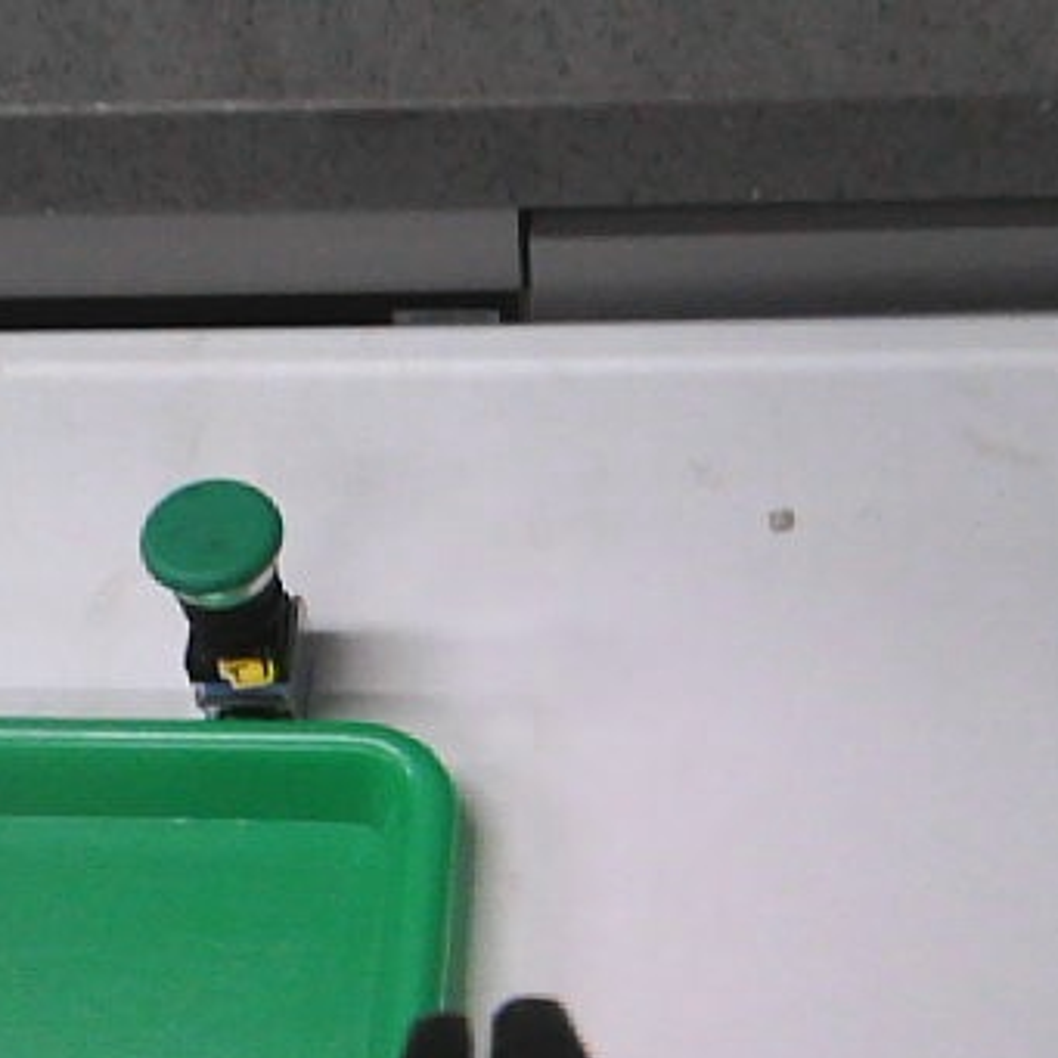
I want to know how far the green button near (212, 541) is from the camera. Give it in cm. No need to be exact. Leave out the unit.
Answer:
40
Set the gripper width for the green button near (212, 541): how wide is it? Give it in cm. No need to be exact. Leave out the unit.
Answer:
4
